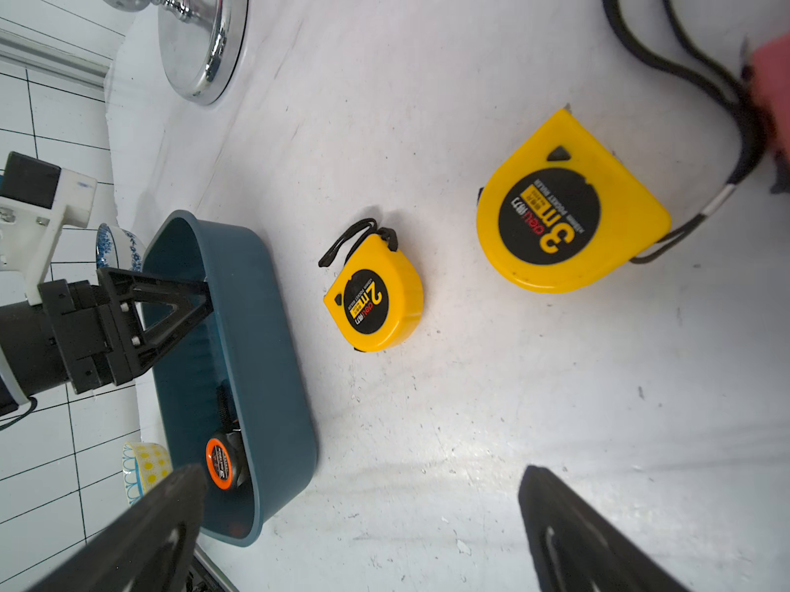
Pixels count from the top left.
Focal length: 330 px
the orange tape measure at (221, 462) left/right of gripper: left
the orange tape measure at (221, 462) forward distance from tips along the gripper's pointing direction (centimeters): 15
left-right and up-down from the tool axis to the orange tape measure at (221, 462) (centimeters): left 13 and down 18
